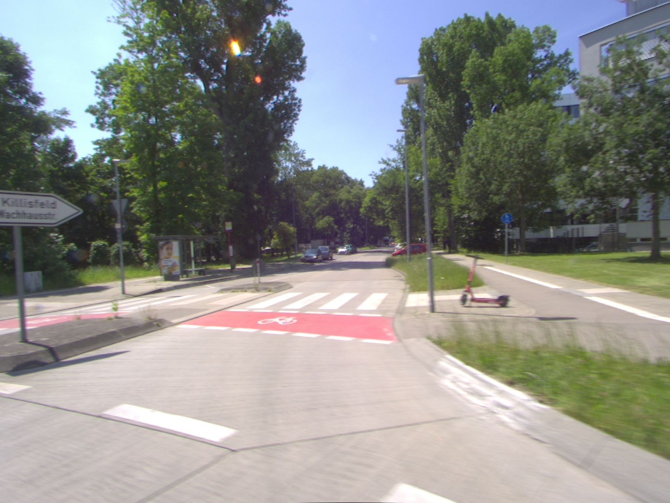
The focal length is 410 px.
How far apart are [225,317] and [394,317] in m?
3.94

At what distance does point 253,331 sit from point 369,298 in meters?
5.43

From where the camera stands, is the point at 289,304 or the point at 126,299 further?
the point at 126,299

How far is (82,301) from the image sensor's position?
594 inches

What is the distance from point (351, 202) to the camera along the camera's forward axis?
76942mm

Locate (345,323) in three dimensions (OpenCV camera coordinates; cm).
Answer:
(23, 145, 856)

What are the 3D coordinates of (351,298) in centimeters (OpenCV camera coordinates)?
(52, 142, 1276)

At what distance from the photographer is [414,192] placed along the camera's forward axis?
1903 inches

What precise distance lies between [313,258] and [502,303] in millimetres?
34653

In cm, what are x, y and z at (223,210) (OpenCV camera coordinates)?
(-909, -323, 3390)

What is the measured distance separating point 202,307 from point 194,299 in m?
2.36

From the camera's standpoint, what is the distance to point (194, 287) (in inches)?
769

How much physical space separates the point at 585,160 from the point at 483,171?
14.0 meters

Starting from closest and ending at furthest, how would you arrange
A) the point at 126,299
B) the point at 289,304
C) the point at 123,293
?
the point at 289,304
the point at 126,299
the point at 123,293

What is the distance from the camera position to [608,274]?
1481 cm

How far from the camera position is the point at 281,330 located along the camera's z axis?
802 centimetres

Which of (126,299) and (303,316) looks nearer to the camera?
(303,316)

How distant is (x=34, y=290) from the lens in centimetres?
1874

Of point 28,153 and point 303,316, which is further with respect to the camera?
point 28,153

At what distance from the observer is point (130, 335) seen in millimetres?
7489

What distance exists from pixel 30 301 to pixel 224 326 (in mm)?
11326

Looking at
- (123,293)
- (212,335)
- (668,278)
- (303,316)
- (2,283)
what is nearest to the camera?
(212,335)

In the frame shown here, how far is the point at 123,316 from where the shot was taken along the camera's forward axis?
9984mm
